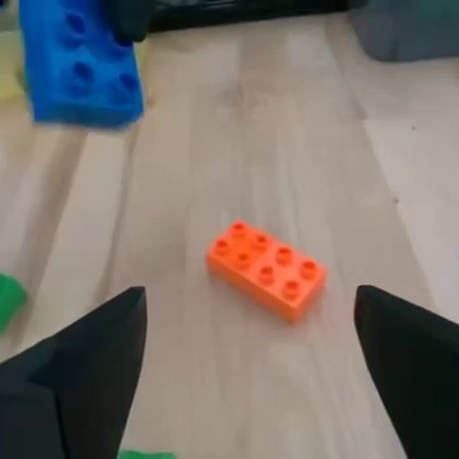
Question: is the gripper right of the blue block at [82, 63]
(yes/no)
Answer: yes

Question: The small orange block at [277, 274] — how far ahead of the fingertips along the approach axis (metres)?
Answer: 0.104 m

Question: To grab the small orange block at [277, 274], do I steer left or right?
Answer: right

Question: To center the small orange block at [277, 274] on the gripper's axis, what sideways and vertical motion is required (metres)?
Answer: right: 0.026 m, then down: 0.043 m

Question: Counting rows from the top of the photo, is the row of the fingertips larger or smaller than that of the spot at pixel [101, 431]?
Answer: smaller

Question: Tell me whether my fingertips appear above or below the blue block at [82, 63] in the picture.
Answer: below

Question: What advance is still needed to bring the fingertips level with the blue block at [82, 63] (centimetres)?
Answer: 4.0 cm

